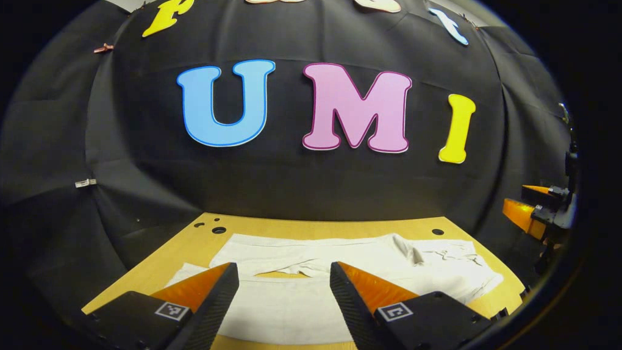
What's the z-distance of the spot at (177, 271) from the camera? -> about 37.1 centimeters
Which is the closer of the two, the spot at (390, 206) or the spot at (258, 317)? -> the spot at (258, 317)
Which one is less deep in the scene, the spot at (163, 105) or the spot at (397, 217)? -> the spot at (163, 105)
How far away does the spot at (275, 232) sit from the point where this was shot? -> about 65.3 centimeters
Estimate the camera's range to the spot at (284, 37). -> about 47.4 centimeters
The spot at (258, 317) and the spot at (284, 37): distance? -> about 85.0 centimeters
